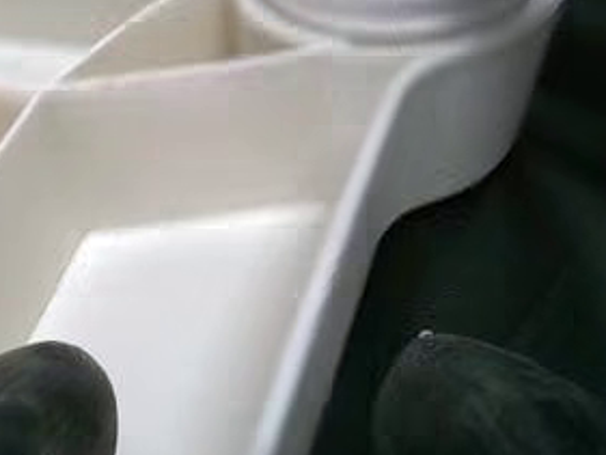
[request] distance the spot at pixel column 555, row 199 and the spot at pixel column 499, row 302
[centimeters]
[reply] 3.1
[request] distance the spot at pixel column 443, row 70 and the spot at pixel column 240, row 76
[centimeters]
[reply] 3.7
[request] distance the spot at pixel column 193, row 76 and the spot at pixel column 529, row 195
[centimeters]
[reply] 7.1
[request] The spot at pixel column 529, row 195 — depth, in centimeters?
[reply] 18.6
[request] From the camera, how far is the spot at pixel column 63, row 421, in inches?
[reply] 3.1
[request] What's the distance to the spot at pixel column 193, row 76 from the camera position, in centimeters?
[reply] 17.0
